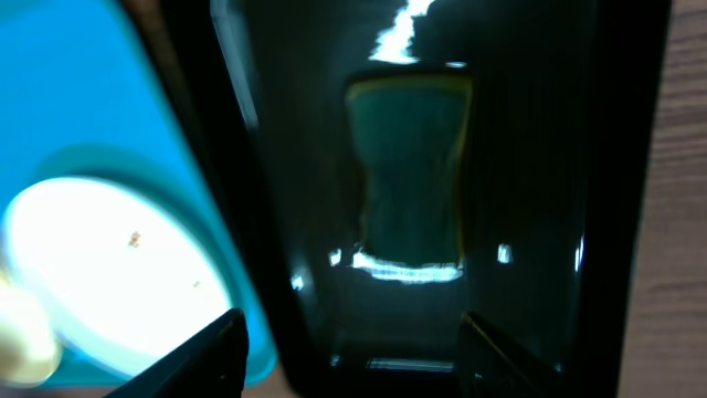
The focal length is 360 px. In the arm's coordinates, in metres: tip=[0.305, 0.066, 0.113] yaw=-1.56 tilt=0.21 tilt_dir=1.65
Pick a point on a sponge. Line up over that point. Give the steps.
Sponge: at (411, 181)
Spot straight below the gripper: (395, 170)
Error right in the picture ≈ 0.009 m
Error up in the picture ≈ -0.006 m
Picture right, in the arm's axes = (cos(yaw), sin(yaw)) = (cos(-1.56), sin(-1.56)) = (0.011, -1.000)
Picture up, in the arm's axes = (-sin(yaw), cos(yaw)) = (1.000, 0.011)
Move = error right × picture right + error up × picture up = 0.009 × (0.011, -1.000) + (-0.006) × (1.000, 0.011) = (-0.006, -0.009) m
Target = tip + move = (0.305, 0.066) + (-0.006, -0.009) = (0.299, 0.057) m
Distance to move = √((-0.006)² + (-0.009)²) = 0.011 m
Lined up already (within 0.02 m)? 0.011 < 0.02, so yes
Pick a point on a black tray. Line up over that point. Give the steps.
Black tray: at (530, 165)
Spot straight below the gripper: (395, 170)
Error right in the picture ≈ 0.069 m
Error up in the picture ≈ 0.009 m
Picture right, in the arm's axes = (cos(yaw), sin(yaw)) = (cos(-1.56), sin(-1.56)) = (0.011, -1.000)
Picture up, in the arm's axes = (-sin(yaw), cos(yaw)) = (1.000, 0.011)
Move = error right × picture right + error up × picture up = 0.069 × (0.011, -1.000) + 0.009 × (1.000, 0.011) = (0.010, -0.069) m
Target = tip + move = (0.305, 0.066) + (0.010, -0.069) = (0.315, -0.003) m
Distance to move = √(0.010² + (-0.069)²) = 0.070 m
Lined up already (within 0.02 m)? 0.070 ≥ 0.02, so no
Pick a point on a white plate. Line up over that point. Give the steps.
White plate: at (111, 275)
Spot straight below the gripper: (395, 170)
Error right in the picture ≈ -0.226 m
Error up in the picture ≈ -0.110 m
Picture right, in the arm's axes = (cos(yaw), sin(yaw)) = (cos(-1.56), sin(-1.56)) = (0.011, -1.000)
Picture up, in the arm's axes = (-sin(yaw), cos(yaw)) = (1.000, 0.011)
Move = error right × picture right + error up × picture up = -0.226 × (0.011, -1.000) + (-0.110) × (1.000, 0.011) = (-0.112, 0.225) m
Target = tip + move = (0.305, 0.066) + (-0.112, 0.225) = (0.193, 0.291) m
Distance to move = √((-0.112)² + 0.225²) = 0.251 m
Lined up already (within 0.02 m)? 0.251 ≥ 0.02, so no
